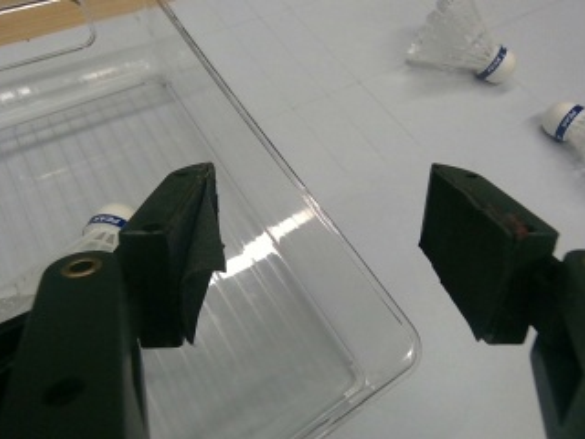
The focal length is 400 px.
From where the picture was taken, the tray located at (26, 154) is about 248 mm away.
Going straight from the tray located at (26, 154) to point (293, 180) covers 189 mm.
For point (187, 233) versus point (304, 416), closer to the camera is point (187, 233).
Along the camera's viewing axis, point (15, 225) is 224 mm out.
